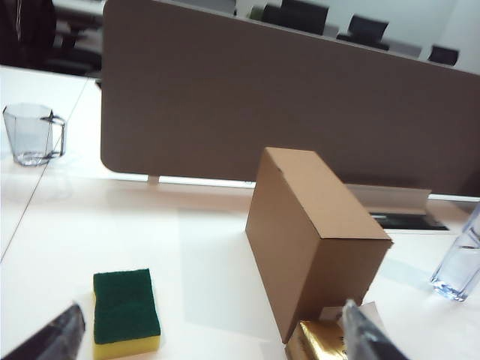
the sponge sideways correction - 127 millimetres left
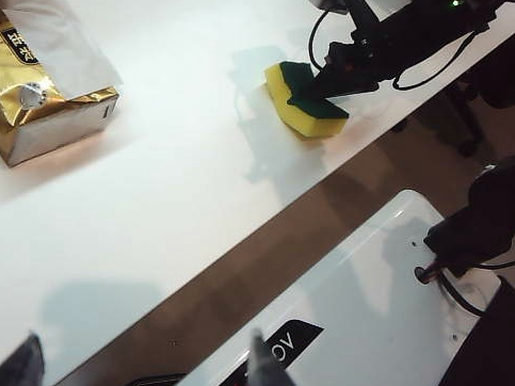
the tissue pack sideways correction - 133 millimetres left
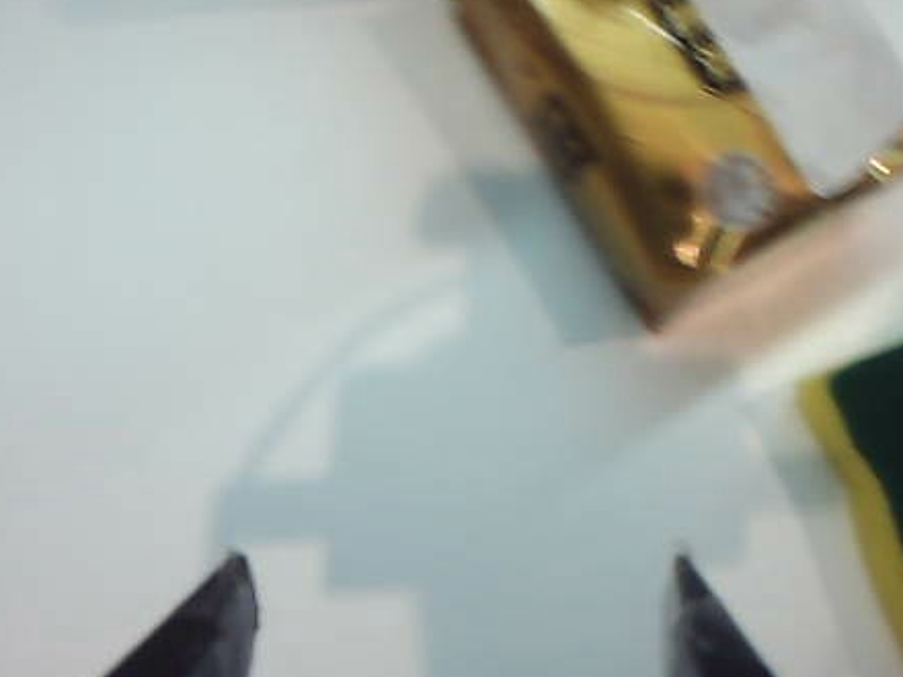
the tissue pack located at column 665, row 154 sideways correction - 43 millimetres right
